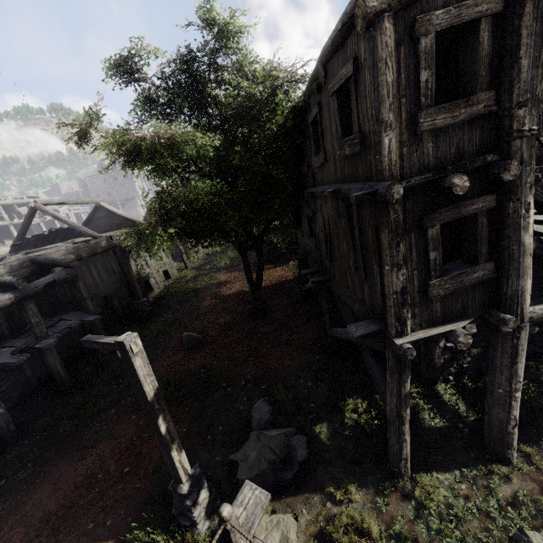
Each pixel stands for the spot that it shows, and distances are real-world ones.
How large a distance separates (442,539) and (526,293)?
4812 millimetres

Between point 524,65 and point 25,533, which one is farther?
point 25,533

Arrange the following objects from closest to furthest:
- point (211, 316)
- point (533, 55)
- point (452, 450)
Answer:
point (533, 55)
point (452, 450)
point (211, 316)

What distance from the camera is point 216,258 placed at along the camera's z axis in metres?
24.5

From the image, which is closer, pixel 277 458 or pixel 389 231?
pixel 389 231

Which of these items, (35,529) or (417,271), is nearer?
(417,271)

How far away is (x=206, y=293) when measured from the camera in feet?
62.2

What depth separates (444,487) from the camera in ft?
18.8

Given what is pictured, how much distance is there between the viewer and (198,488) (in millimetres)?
6031

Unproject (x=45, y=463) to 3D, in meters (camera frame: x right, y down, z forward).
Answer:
(-7.21, 6.13, 8.66)

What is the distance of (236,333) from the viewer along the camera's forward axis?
13.4 meters

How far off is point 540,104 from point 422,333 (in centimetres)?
625

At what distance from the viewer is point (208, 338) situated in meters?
13.5

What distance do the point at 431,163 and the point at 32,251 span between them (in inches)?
963

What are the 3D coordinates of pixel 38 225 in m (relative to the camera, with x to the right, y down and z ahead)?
(-31.26, -6.21, 36.44)

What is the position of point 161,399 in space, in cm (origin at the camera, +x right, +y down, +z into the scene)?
(-218, 254, 540)

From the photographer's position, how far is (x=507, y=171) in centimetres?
438

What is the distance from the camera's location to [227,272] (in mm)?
22172

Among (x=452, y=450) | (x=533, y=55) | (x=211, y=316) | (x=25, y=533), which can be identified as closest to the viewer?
(x=533, y=55)

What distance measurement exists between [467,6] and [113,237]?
63.8ft

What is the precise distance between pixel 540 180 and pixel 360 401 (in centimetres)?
668

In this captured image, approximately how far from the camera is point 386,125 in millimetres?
4242

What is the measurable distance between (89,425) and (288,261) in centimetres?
1531
